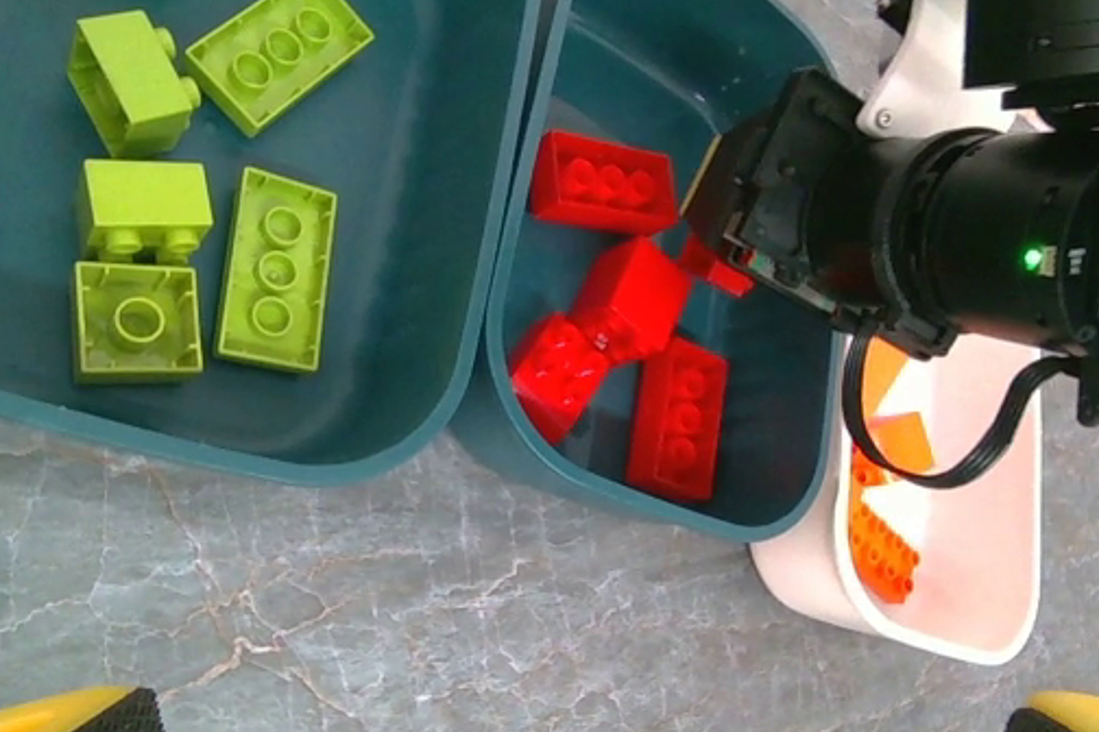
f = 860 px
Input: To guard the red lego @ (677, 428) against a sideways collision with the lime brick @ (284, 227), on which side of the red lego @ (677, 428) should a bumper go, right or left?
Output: left
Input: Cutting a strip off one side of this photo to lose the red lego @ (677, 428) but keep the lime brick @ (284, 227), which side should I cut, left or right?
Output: right
